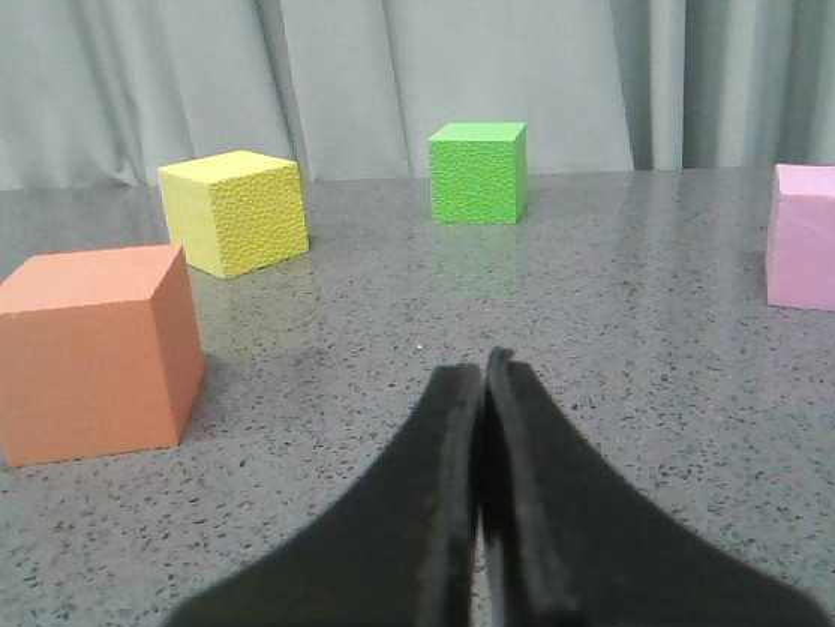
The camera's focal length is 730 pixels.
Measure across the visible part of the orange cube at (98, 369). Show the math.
Actual size ≈ 8.2 cm
Endpoints: (86, 251), (107, 453)
Size in the image = √((107 - 86)² + (453 - 251)²) = 203 px
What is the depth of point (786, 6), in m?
0.636
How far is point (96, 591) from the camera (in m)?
0.216
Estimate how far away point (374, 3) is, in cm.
59.7
